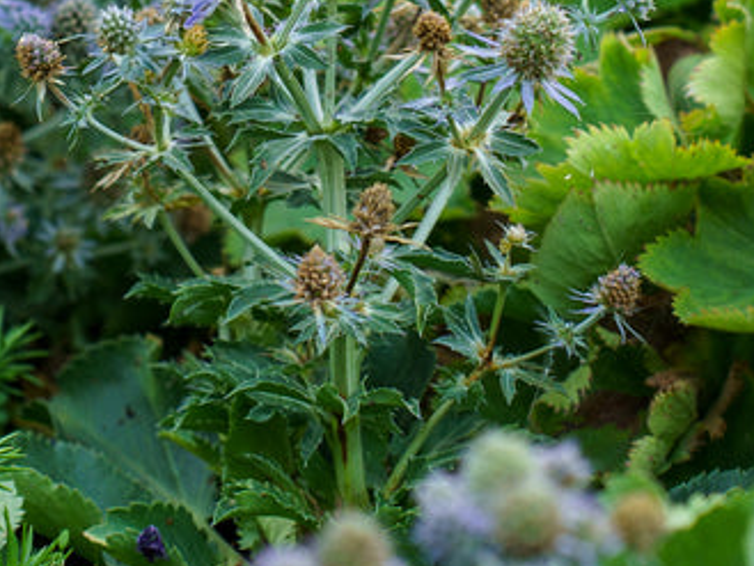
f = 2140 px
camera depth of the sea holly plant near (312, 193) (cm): 67.2
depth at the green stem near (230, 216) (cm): 65.4
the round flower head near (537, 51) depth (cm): 61.7
